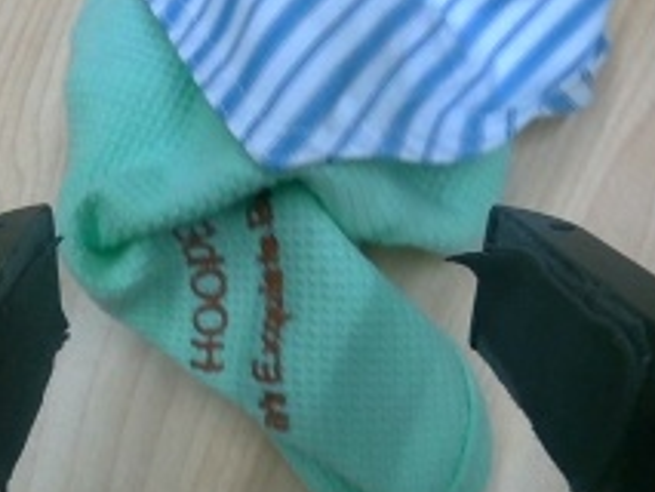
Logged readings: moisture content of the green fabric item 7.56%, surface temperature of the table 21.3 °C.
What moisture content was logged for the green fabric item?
The logged moisture content of the green fabric item is 7.56%.

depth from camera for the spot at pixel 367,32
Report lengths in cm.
15.1 cm

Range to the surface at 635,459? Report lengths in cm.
8.1 cm

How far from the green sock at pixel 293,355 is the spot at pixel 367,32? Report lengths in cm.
7.2 cm

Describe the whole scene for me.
Two dark gripper fingers reach in from the left and right over a pale, wood-grained surface. Between them is a mint-green textured fabric item with brown lettering, partly folded over itself. A piece of fabric with blue and white stripes lies across the top of it.

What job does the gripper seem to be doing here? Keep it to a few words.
Picking up or sorting laundry

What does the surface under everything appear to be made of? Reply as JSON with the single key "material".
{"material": "wood or wood-effect laminate"}

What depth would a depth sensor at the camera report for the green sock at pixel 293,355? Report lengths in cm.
13.6 cm

